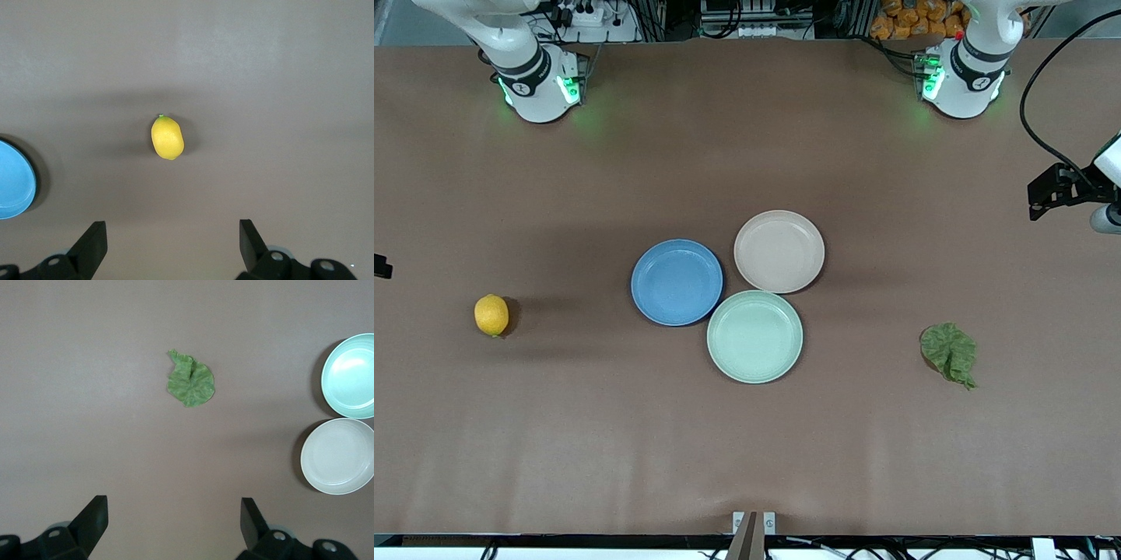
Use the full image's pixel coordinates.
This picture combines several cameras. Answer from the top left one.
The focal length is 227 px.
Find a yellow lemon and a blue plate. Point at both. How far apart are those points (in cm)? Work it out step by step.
Yellow lemon: pixel (167, 138), depth ≈ 42.7 cm
Blue plate: pixel (15, 177), depth ≈ 50.0 cm
Offset across the image ≈ 35.8 cm
Depth offset = 50.0 - 42.7 = 7.3 cm
Straight-line distance = √(offset across the image² + depth offset²) = √(35.8² + 7.3²) = 36.5 cm
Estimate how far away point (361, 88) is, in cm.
45.6
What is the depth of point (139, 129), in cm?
47.9
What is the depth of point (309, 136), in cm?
48.4
